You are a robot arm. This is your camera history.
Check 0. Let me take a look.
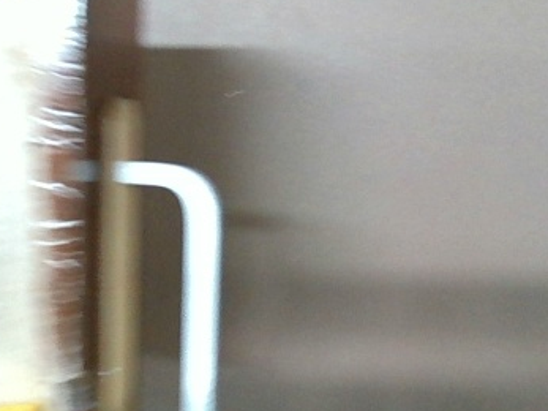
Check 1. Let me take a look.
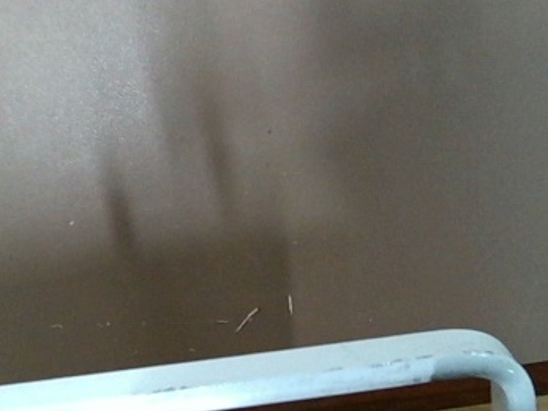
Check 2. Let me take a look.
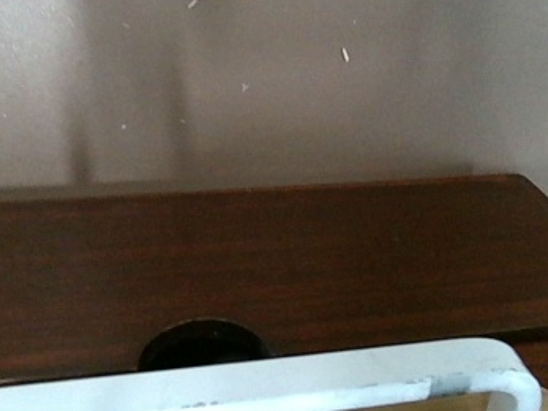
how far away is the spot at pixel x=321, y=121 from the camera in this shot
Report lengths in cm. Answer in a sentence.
In this image, the depth of the spot at pixel x=321, y=121 is roughly 27.6 cm.
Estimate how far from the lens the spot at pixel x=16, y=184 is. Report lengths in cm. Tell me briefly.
The depth of the spot at pixel x=16, y=184 is 26.4 cm.
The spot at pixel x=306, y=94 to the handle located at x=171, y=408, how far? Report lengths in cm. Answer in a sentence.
As the crow flies, the spot at pixel x=306, y=94 to the handle located at x=171, y=408 is 16.8 cm.
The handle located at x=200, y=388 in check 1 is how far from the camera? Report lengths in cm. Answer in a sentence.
The estimated depth of the handle located at x=200, y=388 in check 1 from the camera is 14.8 cm.
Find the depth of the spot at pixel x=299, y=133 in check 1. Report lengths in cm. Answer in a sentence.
The distance between the lens and the spot at pixel x=299, y=133 in check 1 is 27.7 cm.
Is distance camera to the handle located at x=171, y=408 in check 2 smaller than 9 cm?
no
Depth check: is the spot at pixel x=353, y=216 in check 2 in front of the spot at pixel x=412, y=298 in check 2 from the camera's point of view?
no
